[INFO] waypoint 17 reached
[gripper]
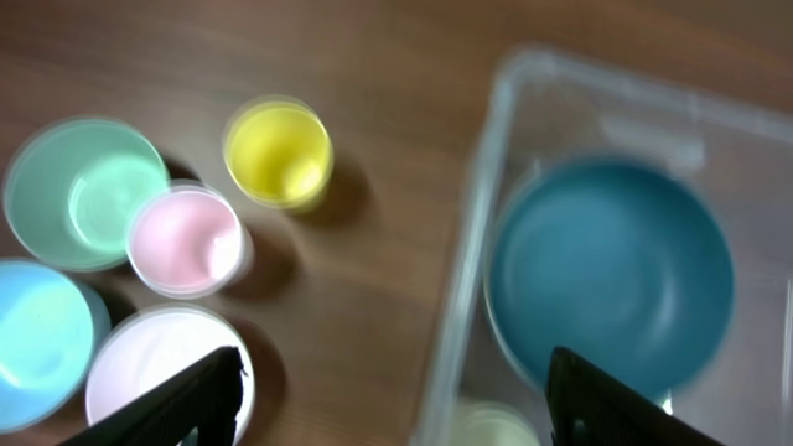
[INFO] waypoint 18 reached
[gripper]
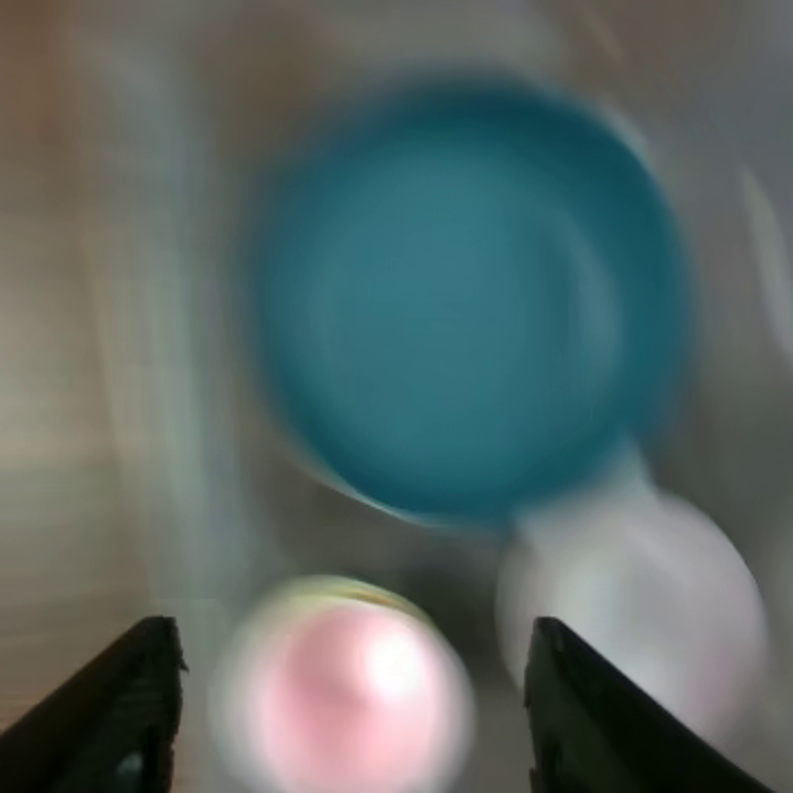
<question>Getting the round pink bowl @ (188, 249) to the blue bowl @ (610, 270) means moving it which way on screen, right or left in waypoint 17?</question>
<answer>right</answer>
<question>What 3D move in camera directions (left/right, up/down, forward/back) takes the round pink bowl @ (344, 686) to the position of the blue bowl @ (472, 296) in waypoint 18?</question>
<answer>right: 63 millimeters, up: 155 millimeters, forward: 117 millimeters</answer>
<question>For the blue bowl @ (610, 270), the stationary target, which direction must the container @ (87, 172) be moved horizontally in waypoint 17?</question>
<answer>right</answer>
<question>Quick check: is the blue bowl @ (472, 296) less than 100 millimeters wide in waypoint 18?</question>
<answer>no</answer>
